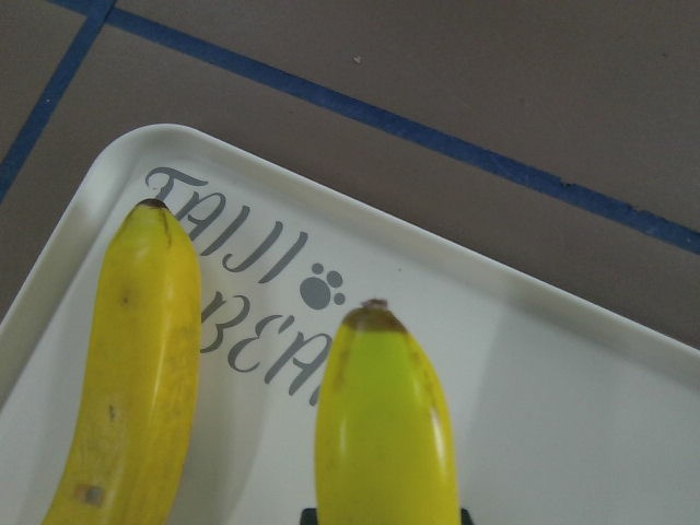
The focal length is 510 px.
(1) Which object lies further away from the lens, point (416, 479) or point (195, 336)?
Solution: point (195, 336)
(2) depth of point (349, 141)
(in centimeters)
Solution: 23.2 cm
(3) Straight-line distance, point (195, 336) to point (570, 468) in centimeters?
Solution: 15.5 cm
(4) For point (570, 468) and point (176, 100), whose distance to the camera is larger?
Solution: point (176, 100)
